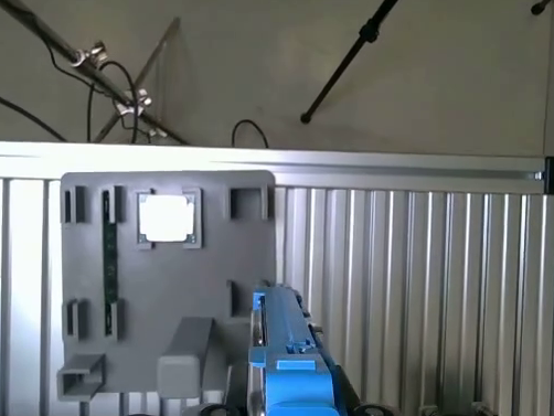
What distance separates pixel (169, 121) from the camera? 1.25 m.
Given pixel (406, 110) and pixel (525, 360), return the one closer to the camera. Pixel (525, 360).
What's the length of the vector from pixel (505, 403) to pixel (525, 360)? 0.05 m.
